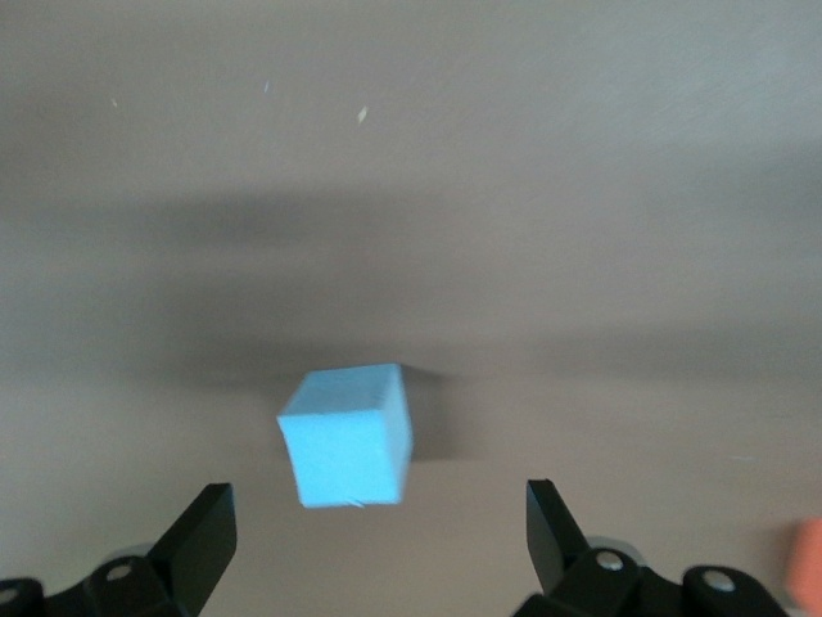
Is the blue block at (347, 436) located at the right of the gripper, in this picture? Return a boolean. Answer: false
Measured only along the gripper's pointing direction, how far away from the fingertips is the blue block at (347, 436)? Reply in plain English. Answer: The axial distance from the jaws to the blue block at (347, 436) is 9 centimeters.
